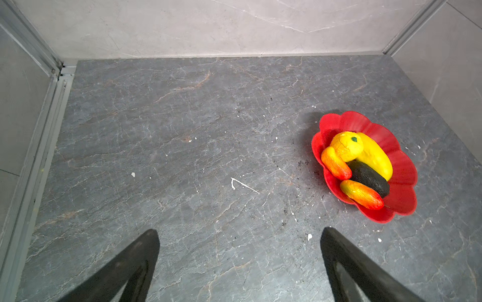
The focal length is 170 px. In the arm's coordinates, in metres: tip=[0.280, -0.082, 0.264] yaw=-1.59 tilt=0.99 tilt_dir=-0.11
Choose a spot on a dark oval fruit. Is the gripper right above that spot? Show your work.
Dark oval fruit: pixel (365, 175)
Going straight down, the gripper lands at: (220, 247)
Gap right in the image ≈ 0.318 m
Gap up in the image ≈ 0.127 m
Image right, in the arm's axes = (cos(yaw), sin(yaw)) = (cos(-1.59), sin(-1.59)) = (-0.019, -1.000)
Image up, in the arm's axes = (-sin(yaw), cos(yaw)) = (1.000, -0.019)
Move = gap right × image right + gap up × image up = 0.318 × (-0.019, -1.000) + 0.127 × (1.000, -0.019) = (0.121, -0.320) m
New position = tip + move = (0.280, -0.082) + (0.121, -0.320) = (0.401, -0.402) m
Length of the move = √(0.121² + (-0.320)²) = 0.342 m
Lined up (within 0.02 m)? 0.342 ≥ 0.02, so no
